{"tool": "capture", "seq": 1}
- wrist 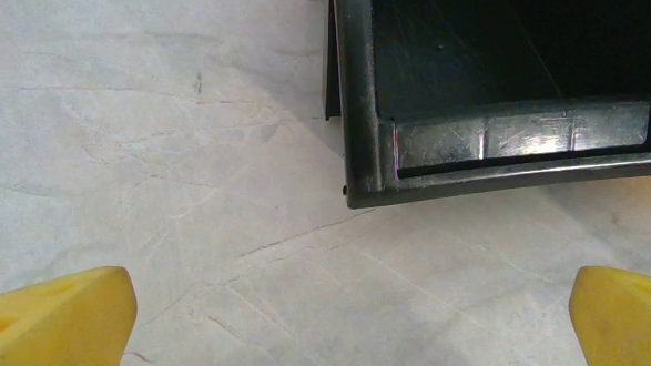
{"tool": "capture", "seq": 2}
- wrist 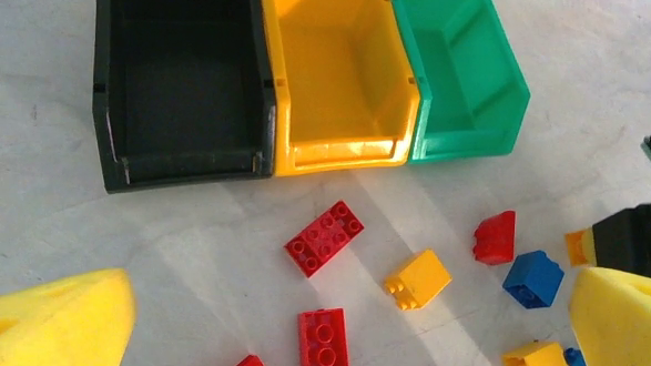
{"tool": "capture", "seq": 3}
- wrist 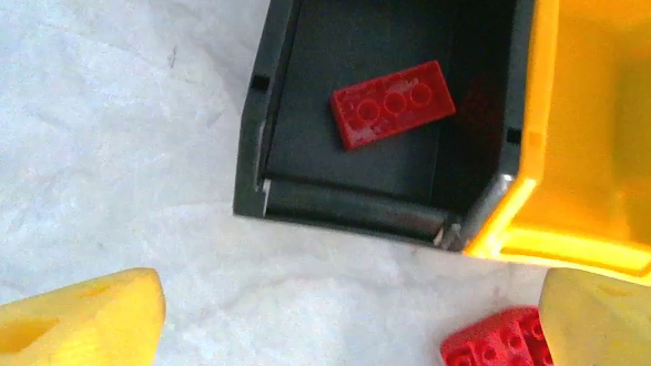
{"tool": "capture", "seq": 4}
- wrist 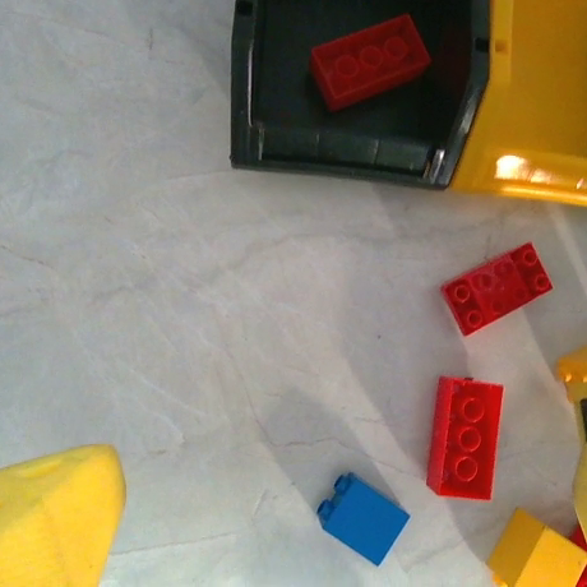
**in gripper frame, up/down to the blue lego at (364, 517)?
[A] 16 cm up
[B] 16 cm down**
[B] 16 cm down

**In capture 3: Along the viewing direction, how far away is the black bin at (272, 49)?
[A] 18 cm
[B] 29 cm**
[A] 18 cm

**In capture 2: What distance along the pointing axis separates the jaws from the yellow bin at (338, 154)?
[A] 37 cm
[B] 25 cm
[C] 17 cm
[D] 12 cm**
[B] 25 cm

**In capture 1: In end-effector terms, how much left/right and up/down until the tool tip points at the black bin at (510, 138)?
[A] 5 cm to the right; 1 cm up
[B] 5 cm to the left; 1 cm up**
[A] 5 cm to the right; 1 cm up

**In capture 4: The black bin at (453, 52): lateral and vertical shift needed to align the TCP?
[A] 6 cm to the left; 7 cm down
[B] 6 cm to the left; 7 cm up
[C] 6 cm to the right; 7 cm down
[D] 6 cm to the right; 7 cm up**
[D] 6 cm to the right; 7 cm up

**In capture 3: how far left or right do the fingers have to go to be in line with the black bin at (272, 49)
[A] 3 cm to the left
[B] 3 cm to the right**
[A] 3 cm to the left

